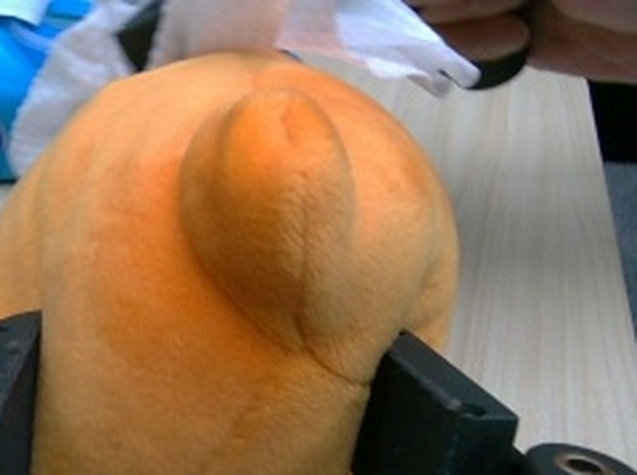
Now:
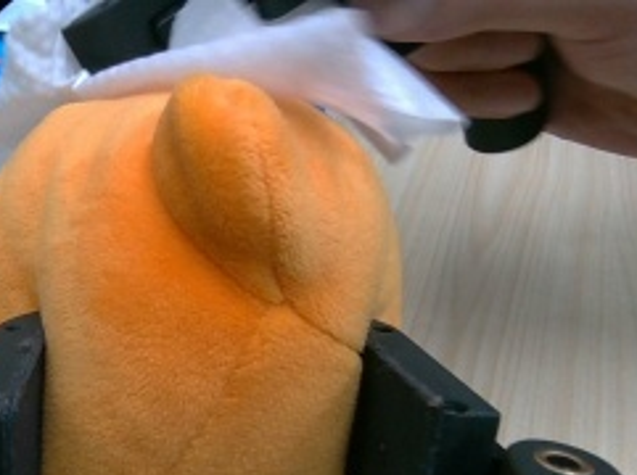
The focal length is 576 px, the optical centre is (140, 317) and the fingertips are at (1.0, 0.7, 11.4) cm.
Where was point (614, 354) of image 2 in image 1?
[574, 292]
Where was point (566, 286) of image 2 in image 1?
[531, 225]
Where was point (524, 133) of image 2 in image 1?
[510, 70]
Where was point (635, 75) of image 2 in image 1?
[611, 10]
